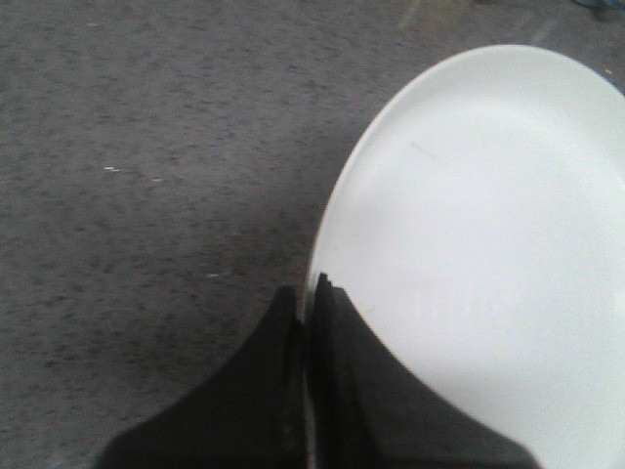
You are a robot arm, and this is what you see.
Measure the surface at (505, 154) to the surface at (522, 120), straight line. Measure in millimetres.
Roughly 16 millimetres in a straight line.
Compute the depth of the surface at (36, 97) in camera coordinates. Measure in millimetres.
Somewhere near 270 millimetres.
Estimate the true distance between the surface at (379, 440) and the surface at (233, 266). Measure in millimetres.
About 205 millimetres.
Need depth of the surface at (379, 440) from the camera. Measure in millimetres.
Depth: 62 millimetres.
